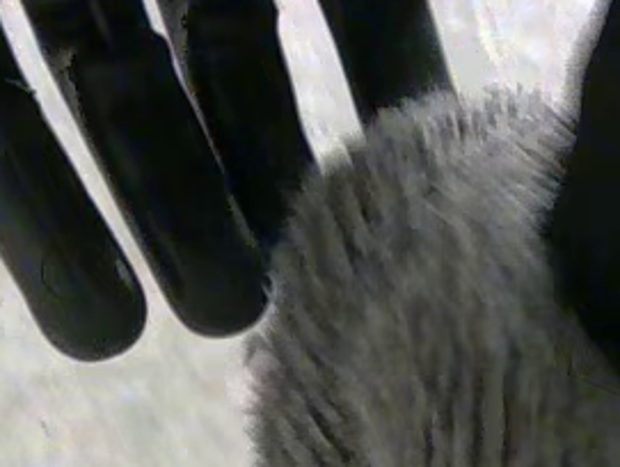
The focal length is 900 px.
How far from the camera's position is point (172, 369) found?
77.3 centimetres

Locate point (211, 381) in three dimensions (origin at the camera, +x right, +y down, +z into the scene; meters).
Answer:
(-0.088, 0.132, 0.796)

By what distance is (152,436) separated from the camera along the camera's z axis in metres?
0.737

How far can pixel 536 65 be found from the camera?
1.431 m

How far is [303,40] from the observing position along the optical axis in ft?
3.399

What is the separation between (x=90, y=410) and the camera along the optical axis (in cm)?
70.4

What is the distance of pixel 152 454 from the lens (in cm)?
73.1

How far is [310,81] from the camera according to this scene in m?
1.025

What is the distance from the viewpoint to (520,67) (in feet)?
4.566

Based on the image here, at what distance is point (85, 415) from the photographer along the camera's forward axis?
701 mm
